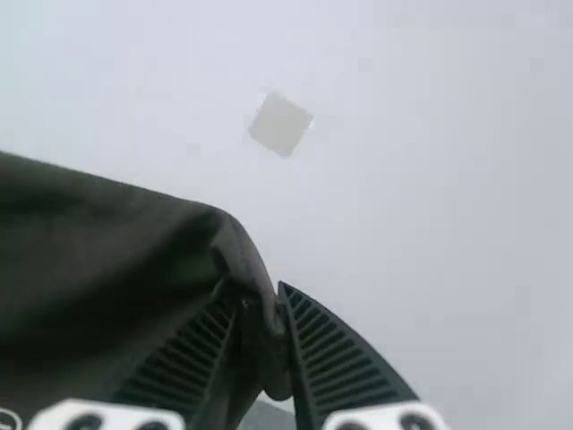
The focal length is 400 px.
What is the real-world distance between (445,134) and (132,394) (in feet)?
1.58

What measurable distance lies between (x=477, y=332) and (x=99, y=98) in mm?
559

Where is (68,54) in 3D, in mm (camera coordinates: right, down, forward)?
(-253, -180, 450)

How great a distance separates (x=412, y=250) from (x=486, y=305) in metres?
0.13

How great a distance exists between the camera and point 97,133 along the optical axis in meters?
0.47

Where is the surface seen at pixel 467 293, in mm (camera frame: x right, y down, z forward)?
(227, 103, 534)

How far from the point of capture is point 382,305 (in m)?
0.53

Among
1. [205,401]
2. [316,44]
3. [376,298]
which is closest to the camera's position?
[205,401]

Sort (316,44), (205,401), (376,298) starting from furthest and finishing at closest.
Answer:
1. (376,298)
2. (316,44)
3. (205,401)

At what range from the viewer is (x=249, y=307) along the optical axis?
120 mm

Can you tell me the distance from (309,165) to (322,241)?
0.10 meters

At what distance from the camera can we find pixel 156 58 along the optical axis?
453 millimetres

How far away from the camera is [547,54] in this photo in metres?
0.48

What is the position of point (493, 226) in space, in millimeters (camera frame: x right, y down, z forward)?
(252, 14, 516)

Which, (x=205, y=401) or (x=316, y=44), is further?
(x=316, y=44)

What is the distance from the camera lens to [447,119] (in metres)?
0.49

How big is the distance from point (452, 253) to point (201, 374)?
0.49m

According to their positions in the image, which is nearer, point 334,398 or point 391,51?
point 334,398

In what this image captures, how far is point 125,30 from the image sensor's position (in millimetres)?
446

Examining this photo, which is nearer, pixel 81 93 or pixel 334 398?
pixel 334 398

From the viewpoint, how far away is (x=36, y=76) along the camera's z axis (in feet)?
1.50

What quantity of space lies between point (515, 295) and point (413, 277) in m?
0.14

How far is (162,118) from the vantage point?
466mm
